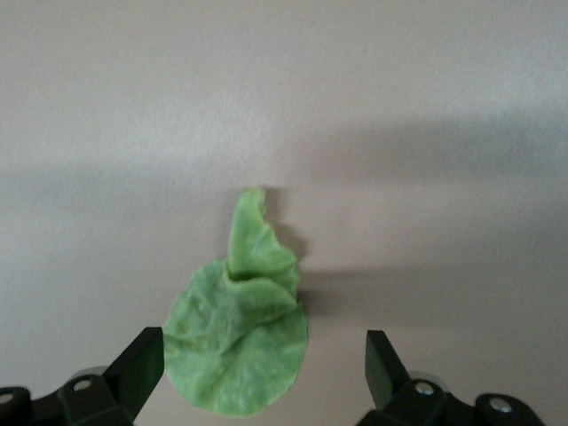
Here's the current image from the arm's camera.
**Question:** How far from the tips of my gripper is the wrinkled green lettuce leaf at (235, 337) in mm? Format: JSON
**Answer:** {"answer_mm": 53}

